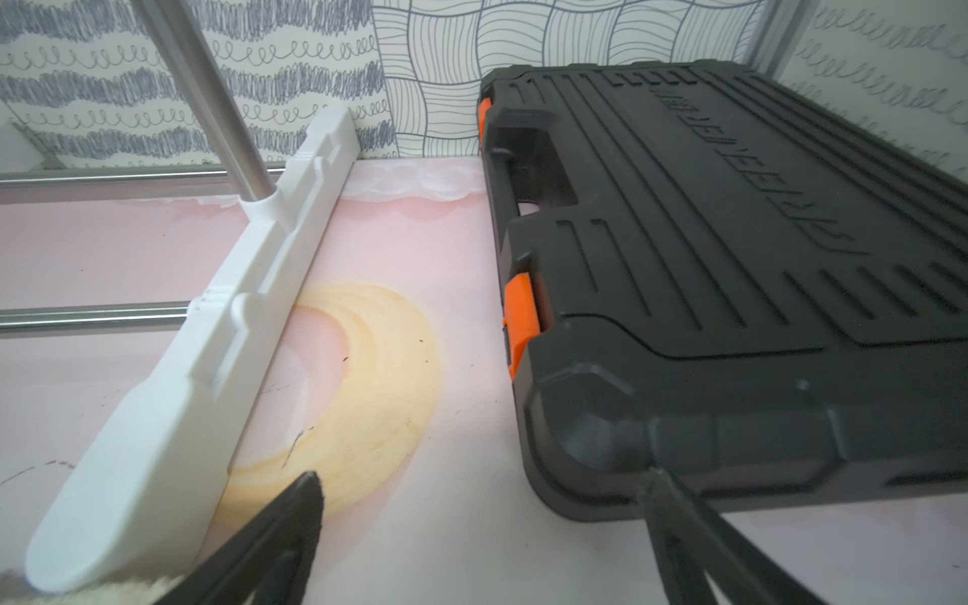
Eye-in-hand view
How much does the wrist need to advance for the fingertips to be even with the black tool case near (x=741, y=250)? 3.5 in
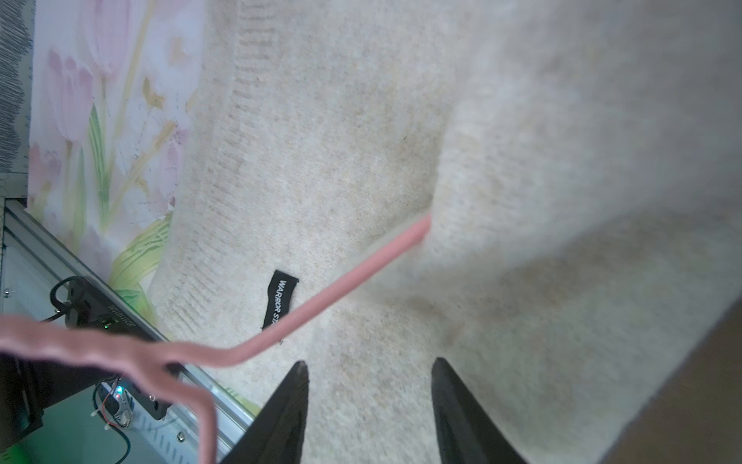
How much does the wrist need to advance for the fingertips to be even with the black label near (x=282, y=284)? 3.2 in
